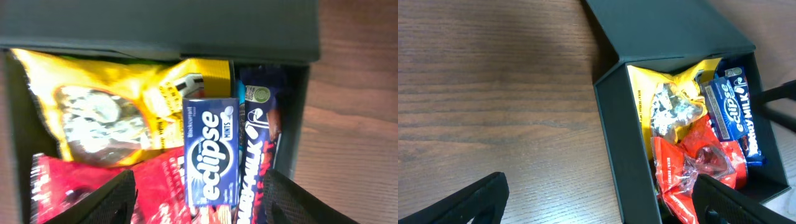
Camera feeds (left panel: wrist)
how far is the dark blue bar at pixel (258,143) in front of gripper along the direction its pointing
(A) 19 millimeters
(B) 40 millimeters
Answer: (B)
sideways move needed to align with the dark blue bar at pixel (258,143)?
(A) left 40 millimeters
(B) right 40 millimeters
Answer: (B)
